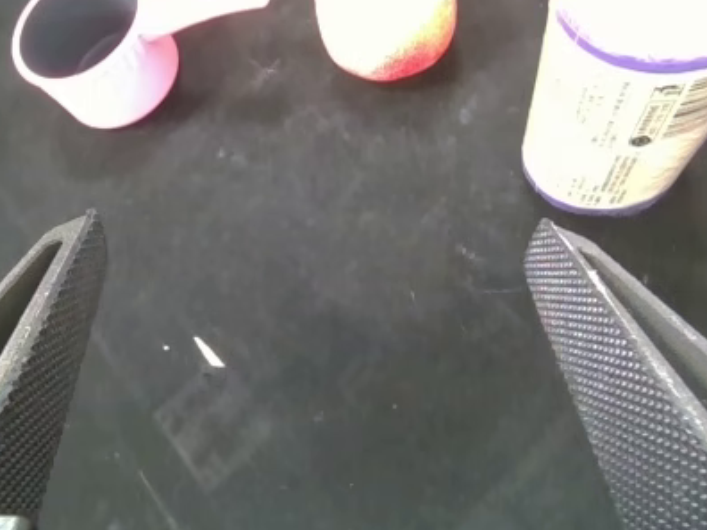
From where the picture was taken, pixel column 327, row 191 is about 31.0 cm away.
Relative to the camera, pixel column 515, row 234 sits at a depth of 28.4 cm.
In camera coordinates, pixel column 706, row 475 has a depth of 8.3 cm.
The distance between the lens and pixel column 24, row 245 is 33.6 cm.
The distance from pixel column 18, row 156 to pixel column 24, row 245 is 6.9 cm.
